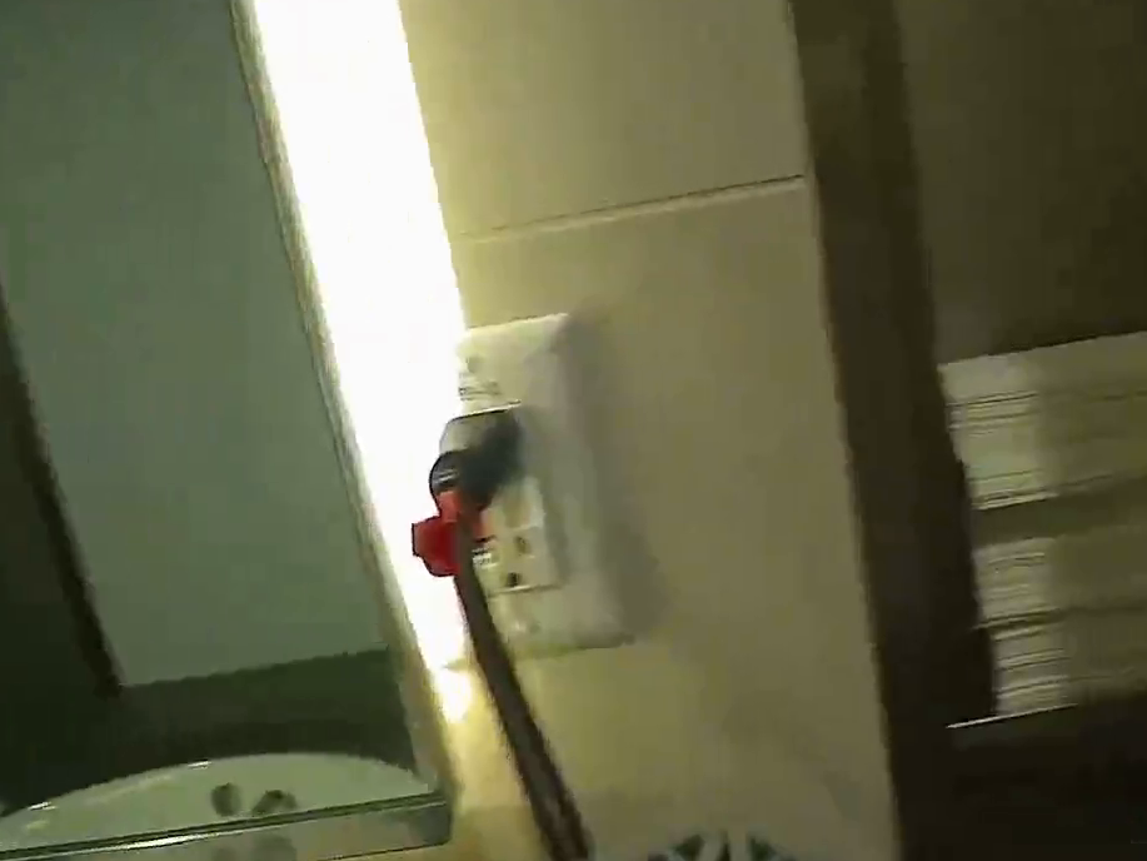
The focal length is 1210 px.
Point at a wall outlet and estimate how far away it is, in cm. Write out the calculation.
Location: (544, 533)
Edges: (516, 321), (561, 650)
Apparent size = sqrt((561 - 516)**2 + (650 - 321)**2) = 332 px
Real size ~ 11.9 cm
Distance from the camera = focal length * real size / apparent size = 1210 * 11.9 / 332 = 43.4 cm
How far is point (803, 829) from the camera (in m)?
0.475
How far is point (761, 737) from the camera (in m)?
0.462
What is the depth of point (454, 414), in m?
0.412
